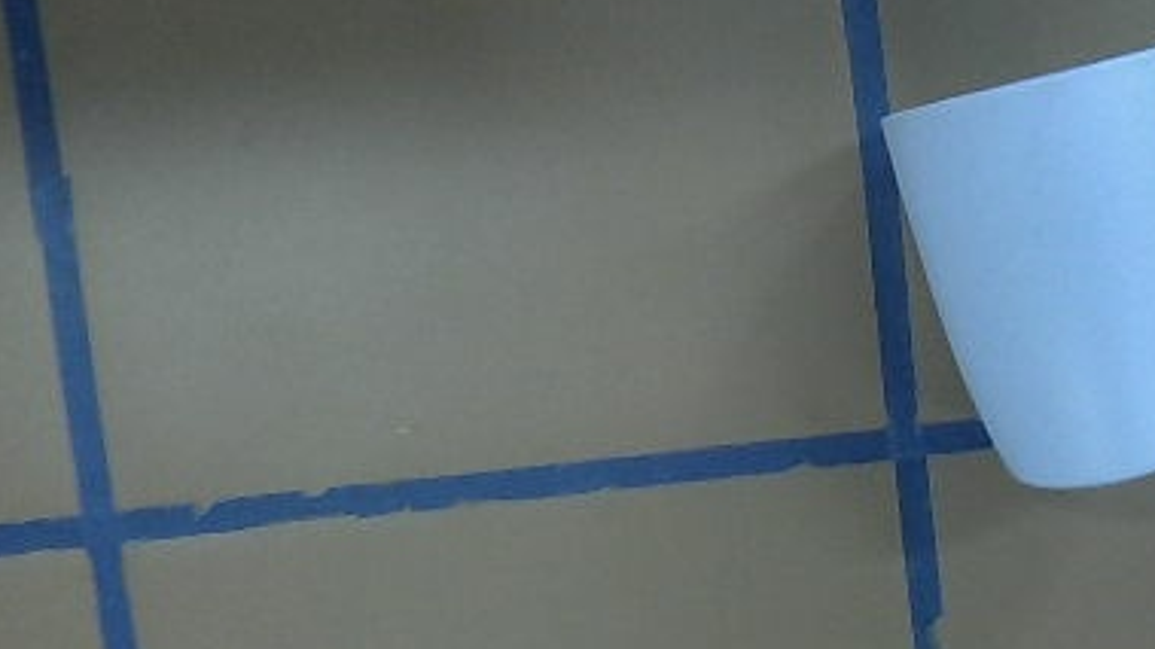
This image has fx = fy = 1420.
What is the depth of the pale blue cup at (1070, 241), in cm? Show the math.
Real size: about 10.5 cm
Edges: (1030, 81), (1129, 478)
Size in the image = sqrt((1129 - 1030)^2 + (478 - 81)^2) = 409 px
Depth = focal length * real size / size in the image = 1420 * 10.5 / 409 = 36.5 cm
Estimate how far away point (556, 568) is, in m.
0.416
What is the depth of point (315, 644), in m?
0.415
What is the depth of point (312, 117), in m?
0.403
